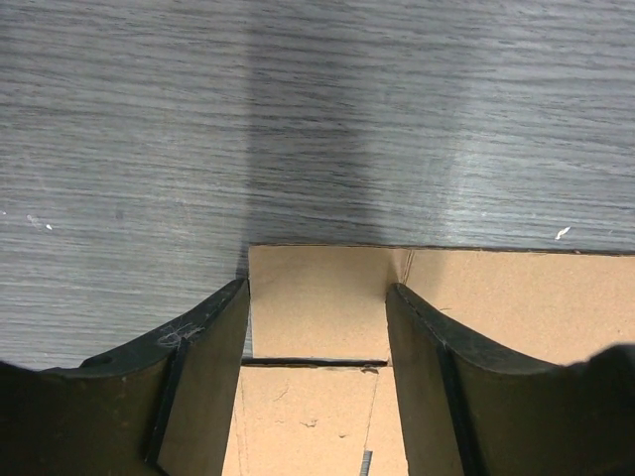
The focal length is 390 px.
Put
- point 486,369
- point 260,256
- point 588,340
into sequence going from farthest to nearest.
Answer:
point 588,340 > point 260,256 > point 486,369

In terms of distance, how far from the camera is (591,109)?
0.12 m

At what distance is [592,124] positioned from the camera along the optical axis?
0.402 ft

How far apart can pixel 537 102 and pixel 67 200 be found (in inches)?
6.16

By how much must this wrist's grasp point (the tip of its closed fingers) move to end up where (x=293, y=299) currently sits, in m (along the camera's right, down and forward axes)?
(-0.008, 0.007, 0.004)

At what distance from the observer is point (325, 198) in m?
0.13

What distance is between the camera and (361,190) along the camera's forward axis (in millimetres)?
132

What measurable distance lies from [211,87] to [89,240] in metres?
0.07

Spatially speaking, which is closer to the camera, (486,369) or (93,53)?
(486,369)

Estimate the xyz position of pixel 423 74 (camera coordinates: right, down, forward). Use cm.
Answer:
(3.1, -4.9, 11.5)

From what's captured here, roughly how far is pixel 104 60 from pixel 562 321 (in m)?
0.19

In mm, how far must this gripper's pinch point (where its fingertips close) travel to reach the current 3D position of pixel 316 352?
36

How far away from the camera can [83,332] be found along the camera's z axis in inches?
6.29

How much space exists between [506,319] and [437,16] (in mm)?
118

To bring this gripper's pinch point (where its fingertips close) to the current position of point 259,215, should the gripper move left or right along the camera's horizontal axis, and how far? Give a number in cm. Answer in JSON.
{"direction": "left", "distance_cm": 1.8}

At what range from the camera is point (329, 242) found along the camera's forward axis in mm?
141

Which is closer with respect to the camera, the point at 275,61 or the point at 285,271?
the point at 275,61

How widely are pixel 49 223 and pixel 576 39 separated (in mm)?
179

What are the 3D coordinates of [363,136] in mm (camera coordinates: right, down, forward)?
(14, -33, 123)

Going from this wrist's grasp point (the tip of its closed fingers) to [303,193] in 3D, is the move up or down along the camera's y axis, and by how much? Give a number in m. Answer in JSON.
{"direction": "up", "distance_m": 0.033}

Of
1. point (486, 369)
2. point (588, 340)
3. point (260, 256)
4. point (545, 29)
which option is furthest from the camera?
point (588, 340)

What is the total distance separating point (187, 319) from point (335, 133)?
71 millimetres

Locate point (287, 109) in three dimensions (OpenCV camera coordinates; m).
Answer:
(-0.009, -0.040, 0.119)

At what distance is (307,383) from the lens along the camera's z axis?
0.574 ft

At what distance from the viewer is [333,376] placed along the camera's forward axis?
0.17m

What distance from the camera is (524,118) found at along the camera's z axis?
12.1 cm

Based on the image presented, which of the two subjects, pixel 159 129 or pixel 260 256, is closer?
pixel 159 129
